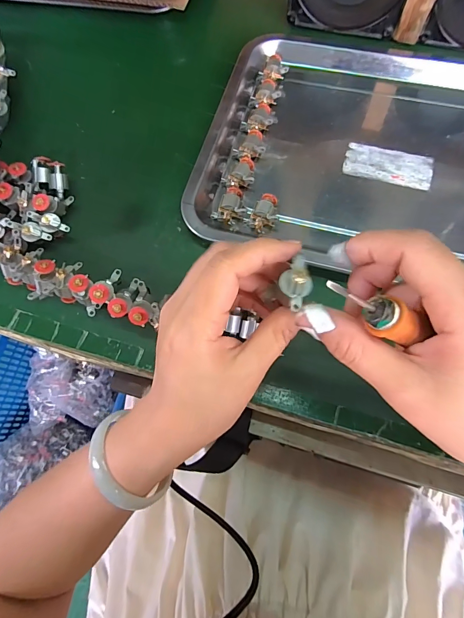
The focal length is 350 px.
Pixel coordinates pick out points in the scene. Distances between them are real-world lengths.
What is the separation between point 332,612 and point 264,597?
2.19 inches

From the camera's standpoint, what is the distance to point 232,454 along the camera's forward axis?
32.3cm

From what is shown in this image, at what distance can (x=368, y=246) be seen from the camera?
0.16 meters

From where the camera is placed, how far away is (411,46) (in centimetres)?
37.2

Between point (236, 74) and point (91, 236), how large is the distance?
0.22m

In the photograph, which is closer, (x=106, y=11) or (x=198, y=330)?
(x=198, y=330)

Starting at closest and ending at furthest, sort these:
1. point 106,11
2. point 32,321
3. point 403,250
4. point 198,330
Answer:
point 403,250 → point 198,330 → point 32,321 → point 106,11

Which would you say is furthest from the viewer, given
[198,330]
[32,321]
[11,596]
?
[32,321]

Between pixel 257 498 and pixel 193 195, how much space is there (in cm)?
33.4

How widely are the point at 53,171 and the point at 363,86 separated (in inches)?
15.49

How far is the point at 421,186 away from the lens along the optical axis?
1.019ft

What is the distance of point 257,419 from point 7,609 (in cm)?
19.6

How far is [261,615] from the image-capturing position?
31.7cm

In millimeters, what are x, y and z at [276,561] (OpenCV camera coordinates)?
(41, 228, 350)

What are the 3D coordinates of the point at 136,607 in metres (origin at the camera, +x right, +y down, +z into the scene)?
(-0.095, 0.294, 0.384)

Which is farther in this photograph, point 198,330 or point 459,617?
point 459,617

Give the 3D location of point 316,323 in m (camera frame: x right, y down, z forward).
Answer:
(0.039, 0.006, 0.165)

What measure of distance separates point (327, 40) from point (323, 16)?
0.106 ft

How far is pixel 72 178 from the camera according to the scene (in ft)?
1.10

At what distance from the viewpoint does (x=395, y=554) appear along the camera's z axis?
37.0 centimetres

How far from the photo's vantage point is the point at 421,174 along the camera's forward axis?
31.3 centimetres

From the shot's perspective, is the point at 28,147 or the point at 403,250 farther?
the point at 28,147

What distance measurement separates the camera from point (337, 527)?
384 millimetres
